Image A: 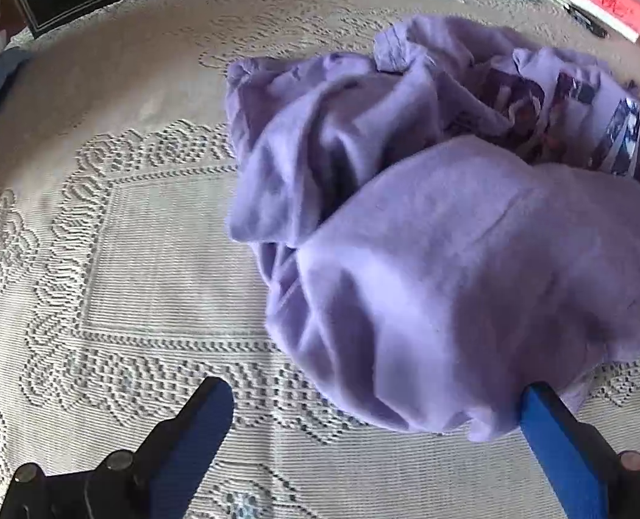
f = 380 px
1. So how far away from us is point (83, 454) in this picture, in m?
~0.138 metres
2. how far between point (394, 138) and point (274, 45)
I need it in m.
~0.179 metres
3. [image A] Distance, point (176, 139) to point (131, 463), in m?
~0.187 metres
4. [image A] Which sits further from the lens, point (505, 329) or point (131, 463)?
point (505, 329)
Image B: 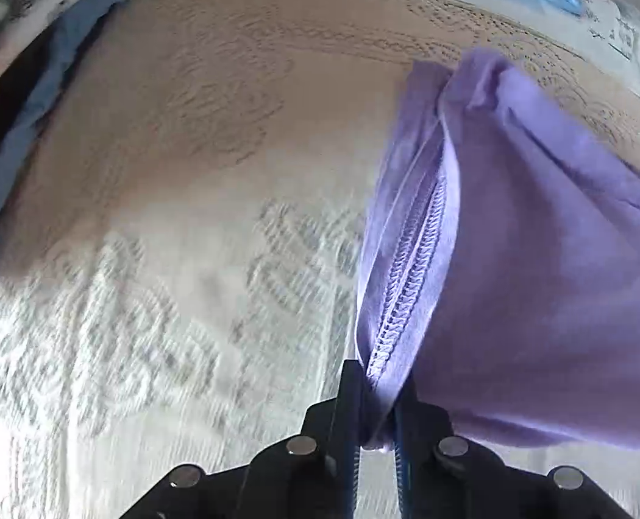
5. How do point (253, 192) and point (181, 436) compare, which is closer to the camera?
point (181, 436)
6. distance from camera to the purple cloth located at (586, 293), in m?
~0.138 metres
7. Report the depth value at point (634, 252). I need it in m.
~0.143 metres
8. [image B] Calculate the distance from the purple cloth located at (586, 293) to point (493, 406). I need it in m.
~0.070 metres
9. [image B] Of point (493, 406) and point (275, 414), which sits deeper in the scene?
point (275, 414)
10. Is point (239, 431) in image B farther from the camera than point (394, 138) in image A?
yes
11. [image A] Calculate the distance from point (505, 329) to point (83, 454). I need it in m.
~0.191 metres
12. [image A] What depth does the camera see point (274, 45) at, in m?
~0.237 metres
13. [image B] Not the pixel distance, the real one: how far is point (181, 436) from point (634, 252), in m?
~0.238 metres
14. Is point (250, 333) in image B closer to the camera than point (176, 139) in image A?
yes
